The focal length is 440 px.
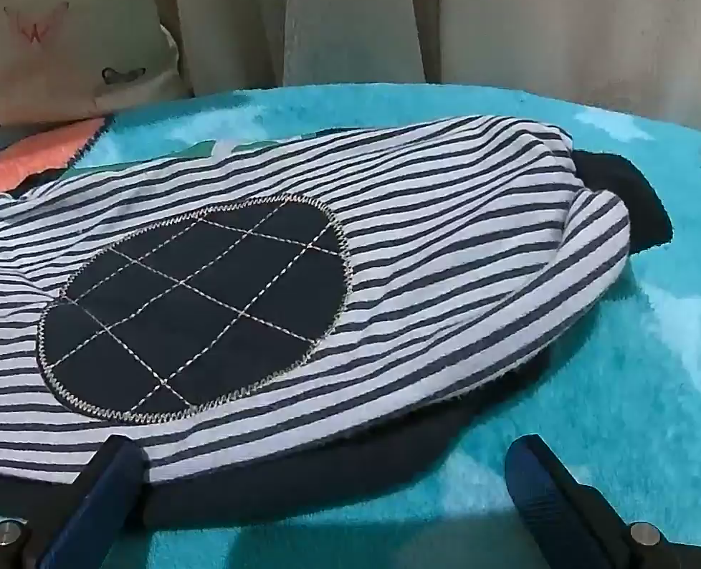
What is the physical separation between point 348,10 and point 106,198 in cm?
26.3

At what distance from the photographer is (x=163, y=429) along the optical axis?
0.111 m

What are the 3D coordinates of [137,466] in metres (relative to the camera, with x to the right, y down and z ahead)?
(-0.055, 0.047, 0.098)

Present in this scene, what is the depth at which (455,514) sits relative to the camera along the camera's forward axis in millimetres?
103

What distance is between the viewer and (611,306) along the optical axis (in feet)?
0.468

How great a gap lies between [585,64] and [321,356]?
41.0 cm

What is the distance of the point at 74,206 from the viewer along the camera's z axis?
7.51 inches

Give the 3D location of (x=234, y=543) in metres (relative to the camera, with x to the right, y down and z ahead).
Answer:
(-0.030, 0.068, 0.099)

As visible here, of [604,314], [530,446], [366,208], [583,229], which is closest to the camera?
[530,446]

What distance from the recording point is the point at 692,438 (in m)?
0.107

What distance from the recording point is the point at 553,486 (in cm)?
8.4

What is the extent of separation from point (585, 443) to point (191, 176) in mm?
196

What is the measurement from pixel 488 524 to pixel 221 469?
7.2 cm

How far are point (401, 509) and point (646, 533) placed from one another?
63mm

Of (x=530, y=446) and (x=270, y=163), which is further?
(x=270, y=163)

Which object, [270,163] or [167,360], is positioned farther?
[270,163]

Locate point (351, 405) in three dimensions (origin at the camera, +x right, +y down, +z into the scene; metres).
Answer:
(0.000, 0.031, 0.112)

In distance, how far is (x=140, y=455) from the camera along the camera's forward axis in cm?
10.1

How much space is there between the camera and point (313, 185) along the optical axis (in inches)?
7.27

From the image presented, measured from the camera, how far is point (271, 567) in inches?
3.72

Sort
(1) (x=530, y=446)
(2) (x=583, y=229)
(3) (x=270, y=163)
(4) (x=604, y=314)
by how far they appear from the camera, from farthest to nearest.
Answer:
(3) (x=270, y=163), (4) (x=604, y=314), (2) (x=583, y=229), (1) (x=530, y=446)

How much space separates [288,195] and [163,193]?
62 millimetres

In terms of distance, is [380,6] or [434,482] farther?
[380,6]
